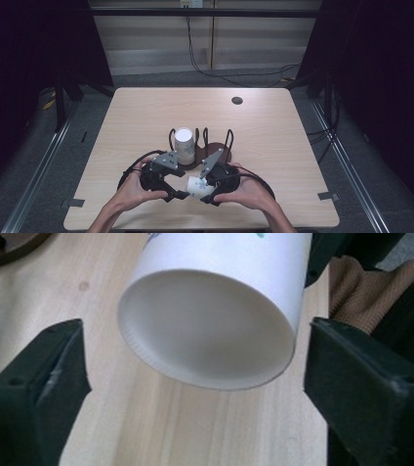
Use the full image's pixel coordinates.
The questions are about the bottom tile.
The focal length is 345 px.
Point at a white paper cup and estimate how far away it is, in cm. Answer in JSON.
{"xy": [224, 278], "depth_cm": 8.6}
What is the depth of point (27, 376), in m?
0.068
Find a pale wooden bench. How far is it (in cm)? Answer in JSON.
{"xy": [97, 247], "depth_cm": 21.0}
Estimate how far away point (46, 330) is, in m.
0.093
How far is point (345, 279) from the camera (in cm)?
29.6
